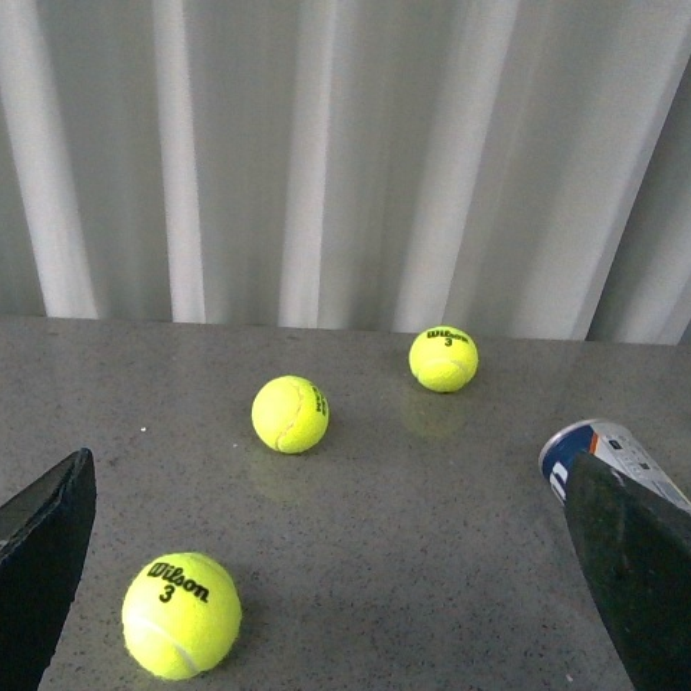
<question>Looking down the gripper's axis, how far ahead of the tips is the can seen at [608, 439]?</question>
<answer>around 25.3 cm</answer>
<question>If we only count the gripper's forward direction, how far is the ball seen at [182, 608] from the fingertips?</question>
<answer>around 12.3 cm</answer>
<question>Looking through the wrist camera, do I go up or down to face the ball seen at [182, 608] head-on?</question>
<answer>down</answer>
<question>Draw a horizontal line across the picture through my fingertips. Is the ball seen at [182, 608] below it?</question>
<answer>yes</answer>
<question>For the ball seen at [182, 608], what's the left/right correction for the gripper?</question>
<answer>left 5.8 cm</answer>
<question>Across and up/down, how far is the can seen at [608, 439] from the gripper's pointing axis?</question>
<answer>right 23.7 cm, down 19.4 cm</answer>
